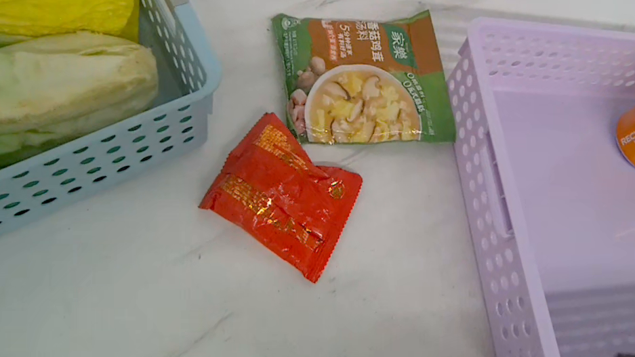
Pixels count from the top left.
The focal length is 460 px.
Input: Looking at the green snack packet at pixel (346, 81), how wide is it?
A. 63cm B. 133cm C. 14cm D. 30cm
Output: C.
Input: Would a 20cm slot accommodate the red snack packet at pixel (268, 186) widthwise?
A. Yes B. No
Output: A.
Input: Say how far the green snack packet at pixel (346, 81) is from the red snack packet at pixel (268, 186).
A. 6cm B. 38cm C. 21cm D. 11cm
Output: D.
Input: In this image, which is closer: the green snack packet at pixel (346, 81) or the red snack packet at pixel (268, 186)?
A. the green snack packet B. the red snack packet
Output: B.
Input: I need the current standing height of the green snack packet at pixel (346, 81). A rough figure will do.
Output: 2cm.
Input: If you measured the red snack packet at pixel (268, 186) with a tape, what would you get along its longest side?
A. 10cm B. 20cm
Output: A.
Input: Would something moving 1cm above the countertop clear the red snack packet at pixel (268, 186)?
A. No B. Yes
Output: A.
